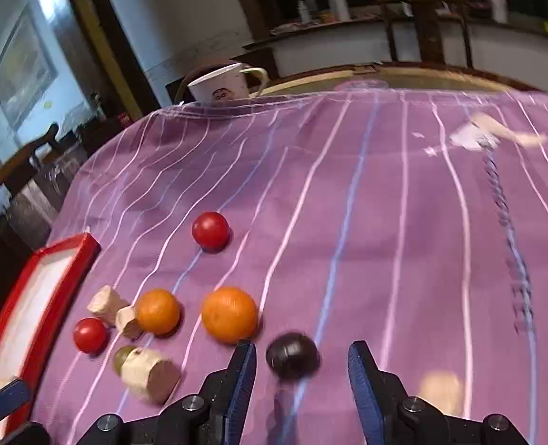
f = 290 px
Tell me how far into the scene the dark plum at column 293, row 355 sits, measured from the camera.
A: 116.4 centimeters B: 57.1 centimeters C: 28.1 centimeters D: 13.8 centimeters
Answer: D: 13.8 centimeters
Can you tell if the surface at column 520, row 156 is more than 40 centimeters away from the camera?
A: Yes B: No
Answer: B: No
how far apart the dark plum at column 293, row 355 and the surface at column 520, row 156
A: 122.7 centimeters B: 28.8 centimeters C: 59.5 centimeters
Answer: B: 28.8 centimeters
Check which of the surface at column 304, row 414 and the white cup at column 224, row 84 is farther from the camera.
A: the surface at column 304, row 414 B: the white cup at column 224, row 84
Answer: B: the white cup at column 224, row 84
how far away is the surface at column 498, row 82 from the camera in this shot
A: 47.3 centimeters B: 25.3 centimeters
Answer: A: 47.3 centimeters
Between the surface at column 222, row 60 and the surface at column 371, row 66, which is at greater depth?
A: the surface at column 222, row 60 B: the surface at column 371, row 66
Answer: A: the surface at column 222, row 60
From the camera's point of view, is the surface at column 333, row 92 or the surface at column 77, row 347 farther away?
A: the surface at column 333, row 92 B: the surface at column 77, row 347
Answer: A: the surface at column 333, row 92
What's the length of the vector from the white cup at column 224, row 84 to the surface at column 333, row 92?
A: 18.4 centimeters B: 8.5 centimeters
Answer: A: 18.4 centimeters
